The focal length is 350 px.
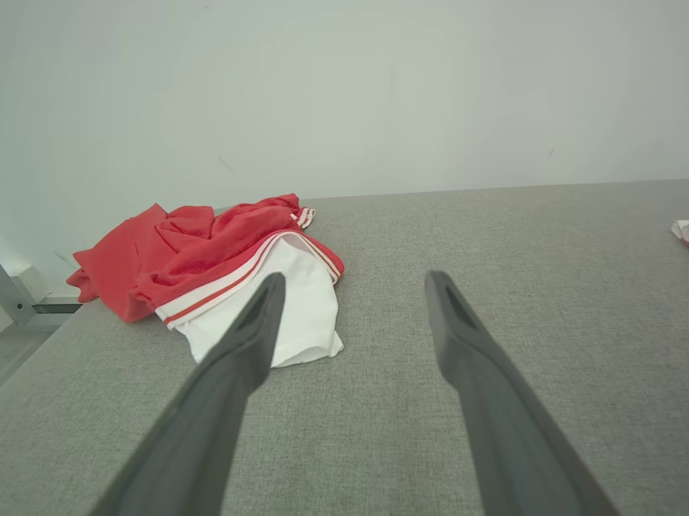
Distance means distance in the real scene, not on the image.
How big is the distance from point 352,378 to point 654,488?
16.5 centimetres

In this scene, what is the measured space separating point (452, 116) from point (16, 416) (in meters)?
0.65

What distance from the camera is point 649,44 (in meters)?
0.51

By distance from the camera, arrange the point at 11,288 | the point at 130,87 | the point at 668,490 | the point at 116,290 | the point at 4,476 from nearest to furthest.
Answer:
the point at 668,490 → the point at 4,476 → the point at 116,290 → the point at 130,87 → the point at 11,288

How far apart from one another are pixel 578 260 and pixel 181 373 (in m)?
0.33

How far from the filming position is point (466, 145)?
0.61 m

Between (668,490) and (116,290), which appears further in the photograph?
(116,290)

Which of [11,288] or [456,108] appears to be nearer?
[456,108]

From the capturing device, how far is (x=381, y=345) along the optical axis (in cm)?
24.1

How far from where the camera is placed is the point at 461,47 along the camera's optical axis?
1.776 feet

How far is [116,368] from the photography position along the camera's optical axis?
0.862ft

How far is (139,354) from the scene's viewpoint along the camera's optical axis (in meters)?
0.27

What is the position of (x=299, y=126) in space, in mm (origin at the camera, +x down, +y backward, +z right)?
(-230, -623, -77)

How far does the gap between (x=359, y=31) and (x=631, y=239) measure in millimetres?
473

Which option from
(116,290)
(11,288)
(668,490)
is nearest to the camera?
(668,490)

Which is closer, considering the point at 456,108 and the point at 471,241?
the point at 471,241

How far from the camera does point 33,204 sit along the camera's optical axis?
0.76 meters

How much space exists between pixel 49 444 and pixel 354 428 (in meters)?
0.20

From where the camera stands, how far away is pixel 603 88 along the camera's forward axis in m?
0.55

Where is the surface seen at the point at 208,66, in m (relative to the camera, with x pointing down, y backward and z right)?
(-0.319, -0.593, -0.225)

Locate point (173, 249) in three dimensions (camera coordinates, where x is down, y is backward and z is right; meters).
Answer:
(-0.007, -0.325, -0.157)

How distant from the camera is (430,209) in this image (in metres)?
0.41

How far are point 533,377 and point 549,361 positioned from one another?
0.057 ft
